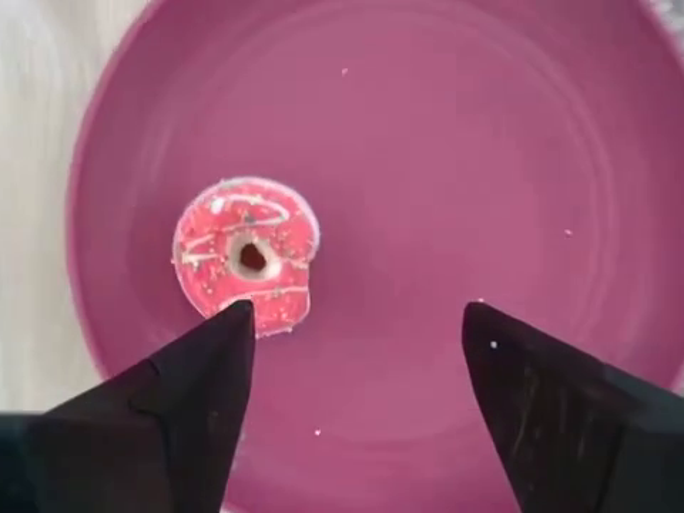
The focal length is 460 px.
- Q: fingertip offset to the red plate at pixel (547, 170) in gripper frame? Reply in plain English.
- The end effector reaches the red plate at pixel (547, 170) with its fingertips after moving 2.9 inches to the right, 1.1 inches up and 2.8 inches forward.
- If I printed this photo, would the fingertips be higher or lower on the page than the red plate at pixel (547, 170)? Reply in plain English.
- In the photo, the fingertips appear lower than the red plate at pixel (547, 170).
